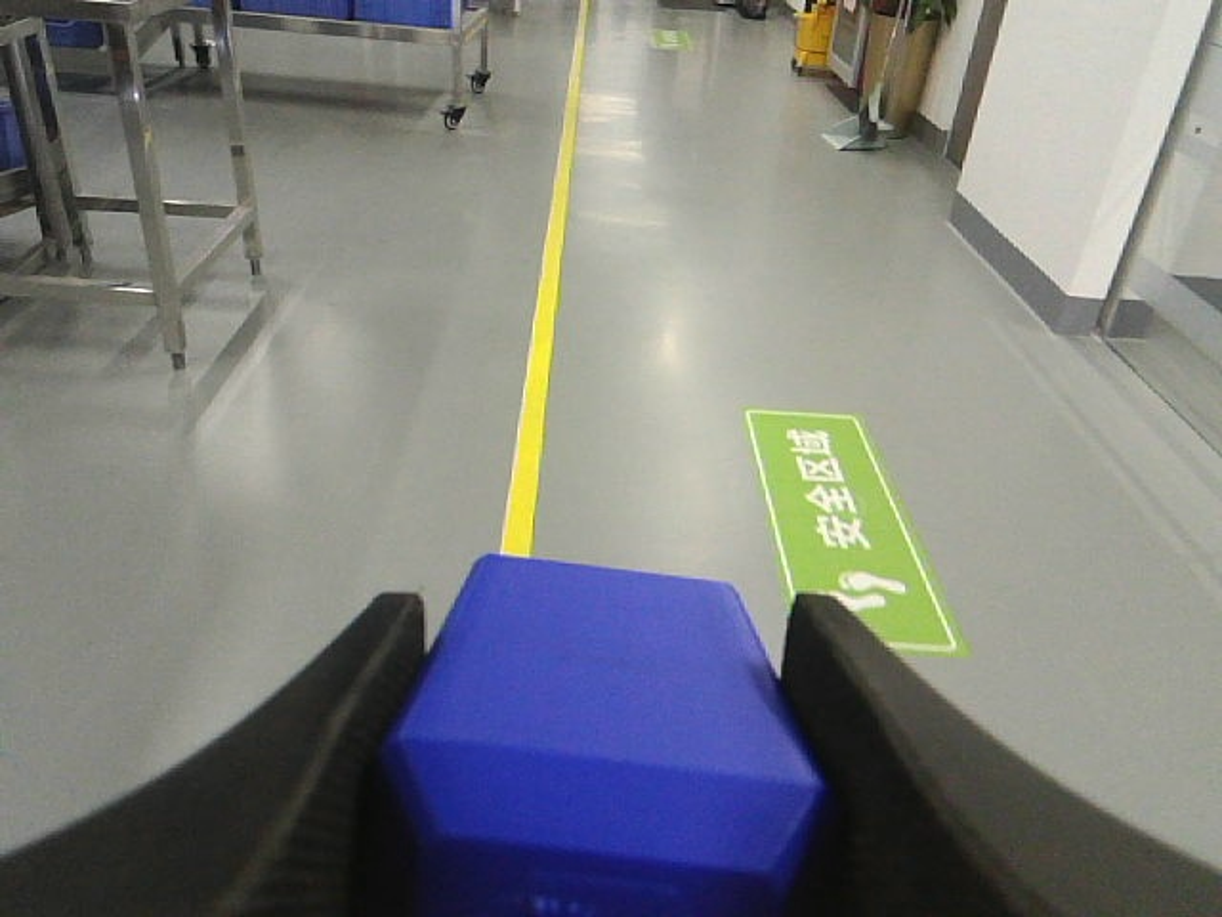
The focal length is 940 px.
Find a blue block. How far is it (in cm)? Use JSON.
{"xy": [596, 755], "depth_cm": 10.2}
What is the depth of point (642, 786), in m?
0.10
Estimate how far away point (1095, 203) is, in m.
2.55
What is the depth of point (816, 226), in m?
3.34
